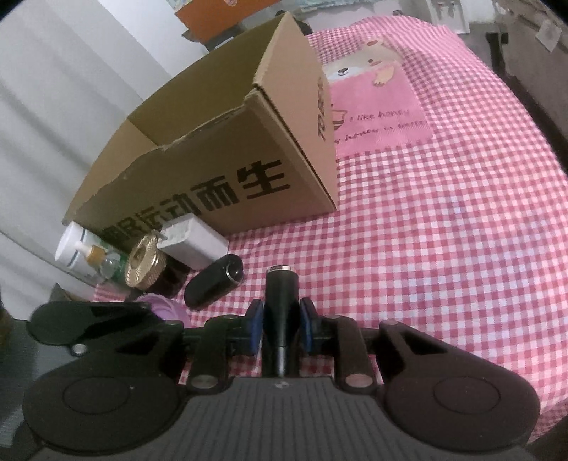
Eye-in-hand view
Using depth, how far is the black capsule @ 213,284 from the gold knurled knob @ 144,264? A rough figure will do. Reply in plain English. I'd say 3 inches.
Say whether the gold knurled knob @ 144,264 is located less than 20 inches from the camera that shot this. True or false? True
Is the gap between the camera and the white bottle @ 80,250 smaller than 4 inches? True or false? False
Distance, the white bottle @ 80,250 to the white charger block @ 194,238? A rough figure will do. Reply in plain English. Best guess: 6 inches.
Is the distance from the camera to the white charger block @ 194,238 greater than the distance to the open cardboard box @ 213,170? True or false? True
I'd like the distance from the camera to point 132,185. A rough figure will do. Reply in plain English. Close to 7 inches.
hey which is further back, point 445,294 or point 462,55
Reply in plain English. Point 462,55 sits farther back.
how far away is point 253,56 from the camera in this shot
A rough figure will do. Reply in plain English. It's 10 inches away.
